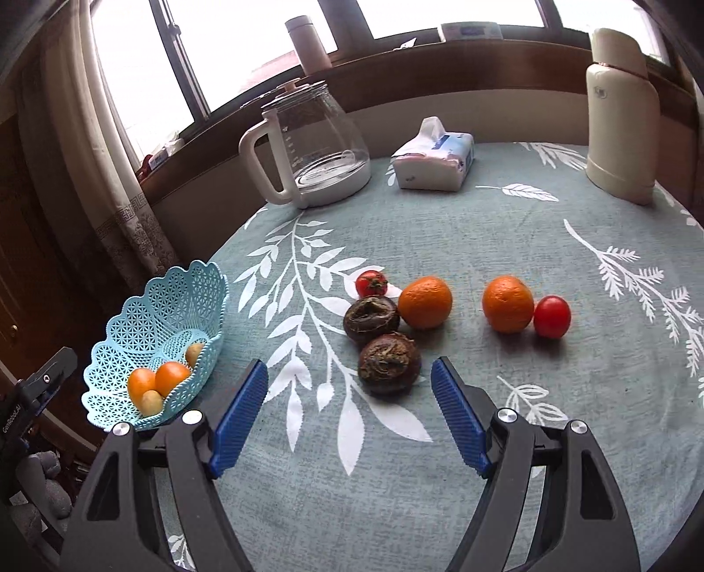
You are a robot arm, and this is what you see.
Estimate depth: the basket near 176,291. Tell me briefly. Answer: Close to 29.0 centimetres.
So how far away from us is the surface at 517,144 in this picture? Tell me briefly. Answer: Approximately 36.5 centimetres.
How far into the scene is the tissue pack near 434,165, counting from the camera? Answer in a sentence. Answer: The camera is 31.0 centimetres from the tissue pack near 434,165.
